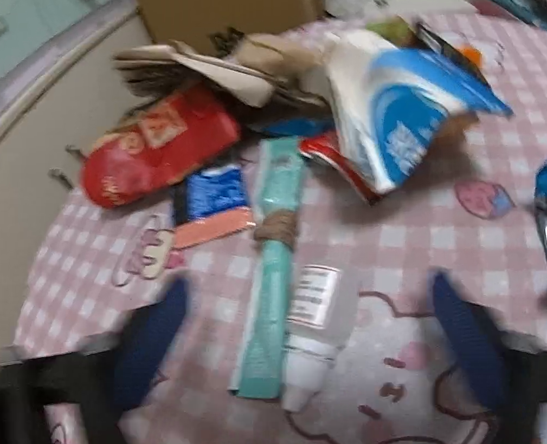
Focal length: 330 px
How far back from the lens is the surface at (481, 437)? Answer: I'd estimate 84 mm.
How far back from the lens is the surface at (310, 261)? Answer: I'd estimate 156 mm.
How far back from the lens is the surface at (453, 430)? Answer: I'd estimate 90 mm.
